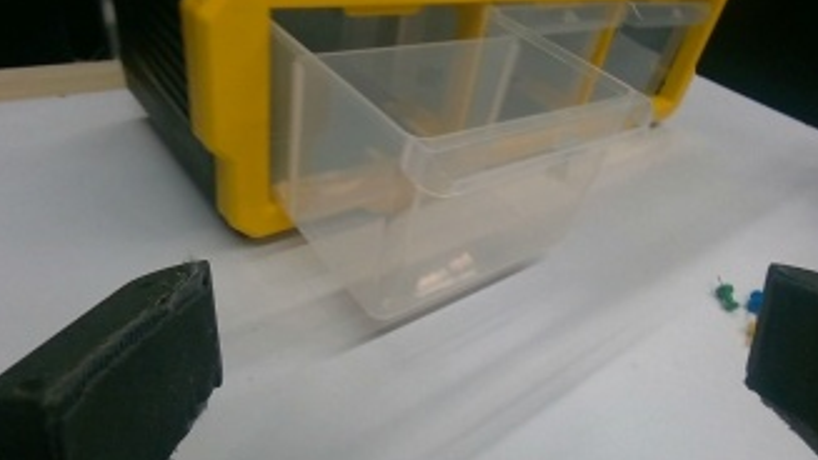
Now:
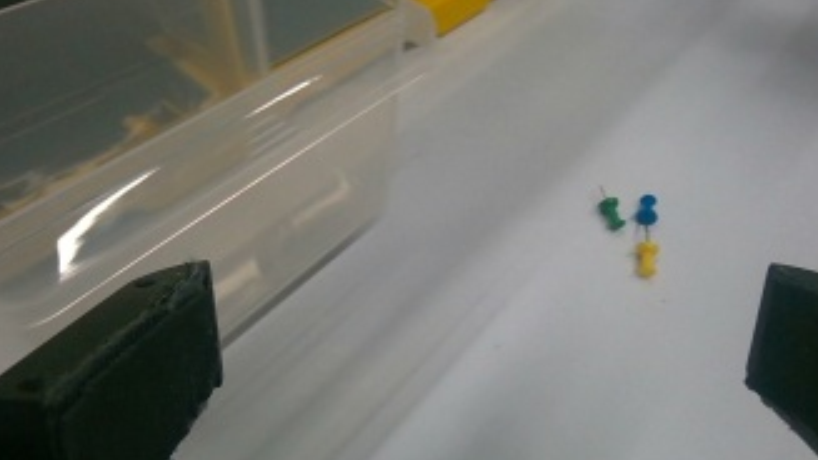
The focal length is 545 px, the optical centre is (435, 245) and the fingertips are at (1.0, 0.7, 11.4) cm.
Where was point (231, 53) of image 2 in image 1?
[458, 117]
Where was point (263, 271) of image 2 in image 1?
[474, 263]
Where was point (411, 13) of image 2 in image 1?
[636, 102]
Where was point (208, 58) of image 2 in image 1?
[432, 120]
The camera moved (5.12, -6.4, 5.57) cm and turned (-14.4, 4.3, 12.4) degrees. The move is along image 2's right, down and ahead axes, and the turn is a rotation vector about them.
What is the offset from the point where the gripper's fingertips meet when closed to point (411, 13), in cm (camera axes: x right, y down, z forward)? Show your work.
In image 1: (636, 102)
Lens distortion: small
Corrected for the turn = (636, 102) rotated by (14.4, -4.3, -12.4) degrees = (557, -93)
Shift in x = 557 − 411 = 146 px
Pixels from centre = 557 − 435 = 122 px
Depth = (focal length × move right − pixels from centre × move ahead) / shift = (545 × 5.12 − 122 × 5.57) / 146 = (2790.4 − 679.54) / 146 = 2110.86 / 146 = 14.5 cm
Right of the camera = (x − centre x) × depth / focal length = (411 − 435) × 14.5 / 545 = -0.6 cm
Down from the camera = (y − centre y) × depth / focal length = (13 − 245) × 14.5 / 545 = -6.2 cm
Offset = (right, down, depth) − fingertips = (-0.6, -6.2, 14.5) − (1.0, 0.7, 11.4) = (-1.6, -6.9, 3.1) cm
Between the fingers? no
